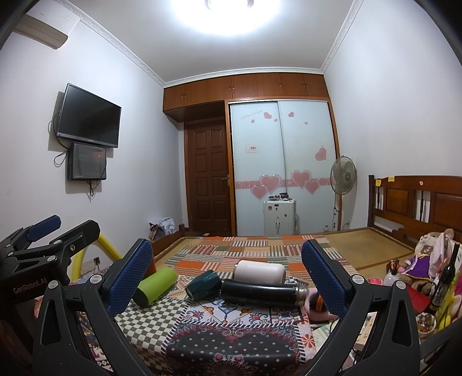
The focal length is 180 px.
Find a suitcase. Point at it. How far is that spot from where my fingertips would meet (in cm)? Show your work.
Where the fingertips would meet: at (227, 240), depth ≈ 12.9 cm
Suitcase: at (279, 215), depth ≈ 187.9 cm
Ahead = object depth − fingertip depth = 187.9 − 12.9 = 175.0 cm
Right of the fingertips ≈ 58.6 cm
Down from the fingertips ≈ 22.8 cm
Straight-line distance = √(ahead² + right² + down²) = √(175.0² + 58.6² + 22.8²) = 186.0 cm
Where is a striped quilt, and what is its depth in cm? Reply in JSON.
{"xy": [231, 252], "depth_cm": 121.8}
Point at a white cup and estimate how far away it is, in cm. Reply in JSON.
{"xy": [260, 272], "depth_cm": 42.4}
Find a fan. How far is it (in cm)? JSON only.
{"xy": [343, 176], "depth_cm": 158.6}
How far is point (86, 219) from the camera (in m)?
1.111
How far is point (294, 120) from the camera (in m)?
2.147
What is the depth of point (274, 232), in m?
1.912
